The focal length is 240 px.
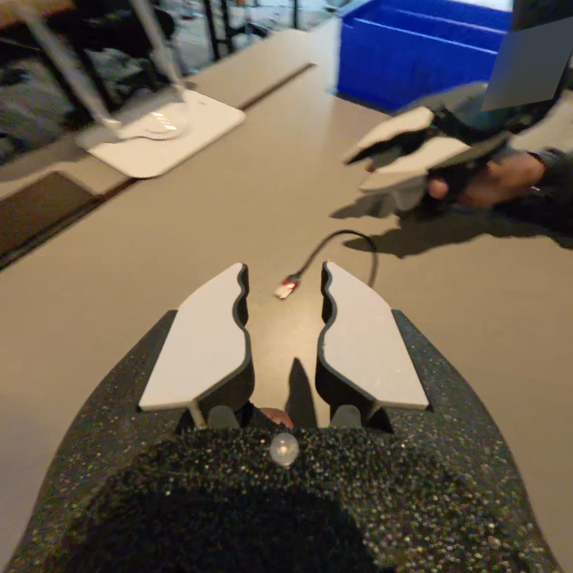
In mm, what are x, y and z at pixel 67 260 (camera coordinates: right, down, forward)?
(-247, -29, 271)

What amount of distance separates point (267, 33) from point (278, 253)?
320.5cm

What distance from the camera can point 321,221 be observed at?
308mm

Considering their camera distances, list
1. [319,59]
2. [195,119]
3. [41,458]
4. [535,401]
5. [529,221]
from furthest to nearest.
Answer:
[319,59], [195,119], [529,221], [535,401], [41,458]

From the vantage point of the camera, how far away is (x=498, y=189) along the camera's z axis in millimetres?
266

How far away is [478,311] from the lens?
251 millimetres

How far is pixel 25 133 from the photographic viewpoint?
1724 mm

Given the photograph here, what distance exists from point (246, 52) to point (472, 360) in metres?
0.750

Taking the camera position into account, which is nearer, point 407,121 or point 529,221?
point 407,121

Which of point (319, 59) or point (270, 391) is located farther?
point (319, 59)

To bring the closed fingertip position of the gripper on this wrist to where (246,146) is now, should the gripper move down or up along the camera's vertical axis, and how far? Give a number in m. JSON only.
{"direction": "up", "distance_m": 0.212}

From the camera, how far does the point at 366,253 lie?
0.285 m

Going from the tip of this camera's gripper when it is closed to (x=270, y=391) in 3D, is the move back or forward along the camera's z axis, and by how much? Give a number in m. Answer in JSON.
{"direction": "forward", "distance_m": 0.066}

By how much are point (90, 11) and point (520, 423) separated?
80.18 inches

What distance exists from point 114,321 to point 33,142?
94.17 inches

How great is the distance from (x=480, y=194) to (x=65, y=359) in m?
0.458

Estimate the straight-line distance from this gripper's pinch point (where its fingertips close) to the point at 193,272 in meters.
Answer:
0.161

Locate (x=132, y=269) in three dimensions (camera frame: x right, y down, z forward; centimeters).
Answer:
(-17.1, -1.9, 26.7)

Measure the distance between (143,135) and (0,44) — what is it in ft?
4.240

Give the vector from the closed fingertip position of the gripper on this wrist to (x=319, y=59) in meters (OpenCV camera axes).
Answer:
(0.076, -0.511, 0.407)

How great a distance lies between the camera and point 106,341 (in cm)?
22.8

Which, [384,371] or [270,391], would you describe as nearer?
[384,371]

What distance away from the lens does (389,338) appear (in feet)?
0.270

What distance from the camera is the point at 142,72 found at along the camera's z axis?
176.9 cm

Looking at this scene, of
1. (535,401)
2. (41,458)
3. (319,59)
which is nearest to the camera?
(41,458)

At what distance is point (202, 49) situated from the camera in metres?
2.521

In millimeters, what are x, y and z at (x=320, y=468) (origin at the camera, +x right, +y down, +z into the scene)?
(7, 36, 47)
